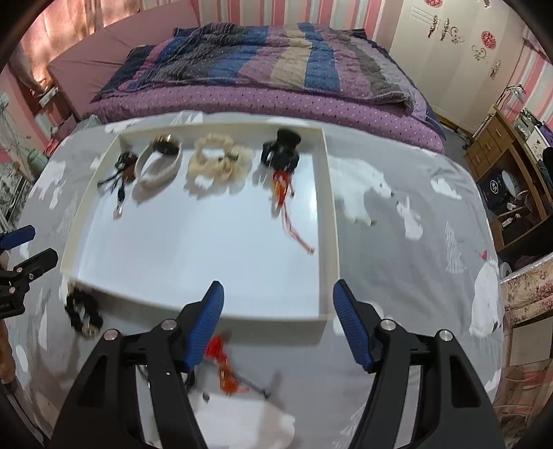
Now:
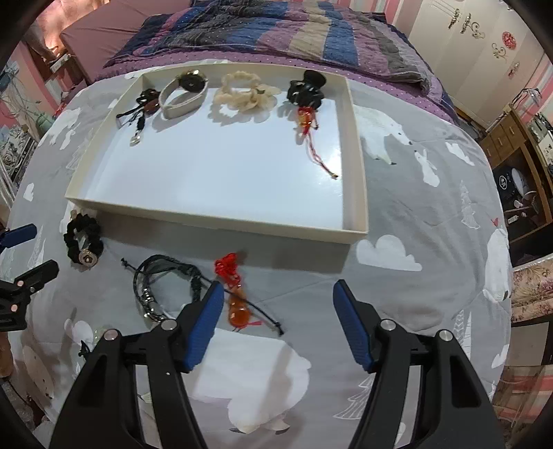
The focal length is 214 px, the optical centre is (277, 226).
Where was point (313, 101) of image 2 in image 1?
[288, 164]
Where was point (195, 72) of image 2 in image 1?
[168, 137]
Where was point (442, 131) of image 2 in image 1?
[427, 168]
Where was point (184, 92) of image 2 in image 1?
[160, 156]
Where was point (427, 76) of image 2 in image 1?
[410, 93]
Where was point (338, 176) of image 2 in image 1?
[314, 249]
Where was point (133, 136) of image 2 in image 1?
[115, 210]
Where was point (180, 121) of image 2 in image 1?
[158, 192]
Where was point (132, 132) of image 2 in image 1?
[114, 202]
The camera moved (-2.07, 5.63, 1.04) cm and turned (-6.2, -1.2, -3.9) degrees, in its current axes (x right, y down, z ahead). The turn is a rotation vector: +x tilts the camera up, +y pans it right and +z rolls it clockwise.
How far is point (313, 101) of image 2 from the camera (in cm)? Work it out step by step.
Same point in image 1: (288, 164)
Lens distortion: too large to triangulate
Depth: about 22.8 cm
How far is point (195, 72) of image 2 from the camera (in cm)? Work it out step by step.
Same point in image 1: (168, 137)
Lens distortion: too large to triangulate
Depth: about 21.5 cm
